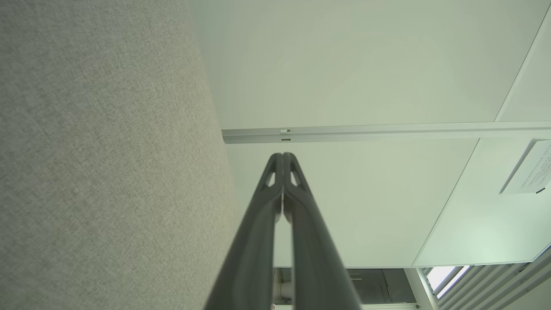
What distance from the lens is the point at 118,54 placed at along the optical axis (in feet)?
0.553

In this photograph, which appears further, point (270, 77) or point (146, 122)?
point (270, 77)

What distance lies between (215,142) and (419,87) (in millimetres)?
601

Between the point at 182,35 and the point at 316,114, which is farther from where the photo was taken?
the point at 316,114

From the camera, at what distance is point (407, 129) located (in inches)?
26.61

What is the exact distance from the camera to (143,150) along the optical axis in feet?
0.637

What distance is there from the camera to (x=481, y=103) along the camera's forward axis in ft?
2.060

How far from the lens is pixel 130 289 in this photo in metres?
0.175

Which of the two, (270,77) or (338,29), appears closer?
(338,29)

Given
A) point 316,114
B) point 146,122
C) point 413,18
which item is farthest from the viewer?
point 316,114

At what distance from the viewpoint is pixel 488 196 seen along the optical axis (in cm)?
83.4

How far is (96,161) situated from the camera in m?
0.149

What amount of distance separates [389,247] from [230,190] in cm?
97.4

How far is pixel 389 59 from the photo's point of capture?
0.579 m

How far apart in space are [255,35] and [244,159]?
1.432ft

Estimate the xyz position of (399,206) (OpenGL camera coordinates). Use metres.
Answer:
(0.527, -0.251, -0.887)

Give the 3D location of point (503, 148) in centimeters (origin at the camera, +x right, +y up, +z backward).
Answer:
(82.2, -0.3, -72.2)

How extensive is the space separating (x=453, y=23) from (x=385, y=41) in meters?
0.175

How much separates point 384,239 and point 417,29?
911 millimetres

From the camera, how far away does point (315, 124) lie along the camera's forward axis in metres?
0.714

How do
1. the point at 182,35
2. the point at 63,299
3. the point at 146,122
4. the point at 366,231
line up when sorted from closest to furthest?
the point at 63,299 → the point at 146,122 → the point at 182,35 → the point at 366,231

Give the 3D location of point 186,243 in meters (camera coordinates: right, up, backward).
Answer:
(-0.114, -0.121, -0.265)

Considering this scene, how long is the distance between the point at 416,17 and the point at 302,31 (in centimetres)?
29.1
